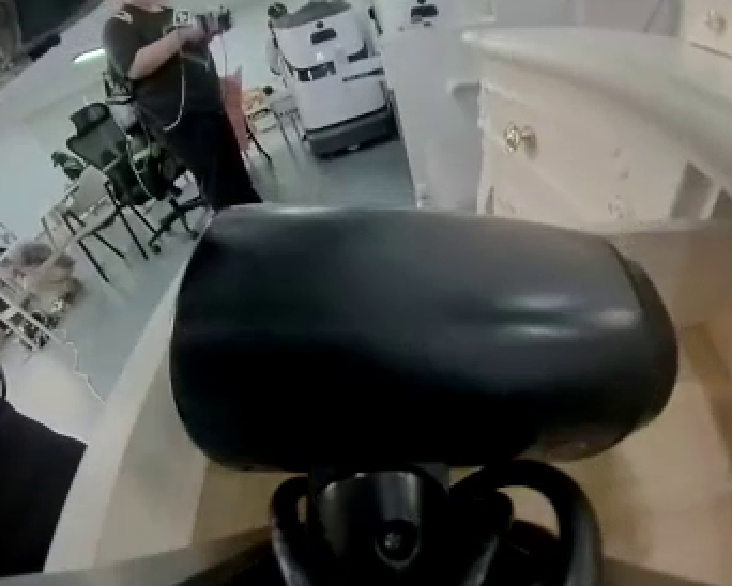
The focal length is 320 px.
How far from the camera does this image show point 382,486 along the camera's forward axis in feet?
0.226

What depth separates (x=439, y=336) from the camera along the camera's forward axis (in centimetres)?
6.6

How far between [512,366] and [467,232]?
3.4cm

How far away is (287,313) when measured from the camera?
67 mm

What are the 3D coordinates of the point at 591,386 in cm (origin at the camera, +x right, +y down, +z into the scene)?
(5.5, 2.0, 6.6)

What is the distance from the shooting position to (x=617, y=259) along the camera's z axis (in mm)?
79

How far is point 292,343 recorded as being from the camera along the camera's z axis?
0.215ft

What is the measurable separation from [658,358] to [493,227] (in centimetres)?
5.8

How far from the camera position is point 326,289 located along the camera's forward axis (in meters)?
0.069

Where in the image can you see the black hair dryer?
(416,334)

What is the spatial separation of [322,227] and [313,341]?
27 mm

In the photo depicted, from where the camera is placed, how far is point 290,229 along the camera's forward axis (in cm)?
7.6

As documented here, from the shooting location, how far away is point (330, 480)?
0.073 m

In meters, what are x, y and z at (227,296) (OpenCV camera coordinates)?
(-0.030, 0.000, 0.069)

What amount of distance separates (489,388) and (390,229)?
42 millimetres
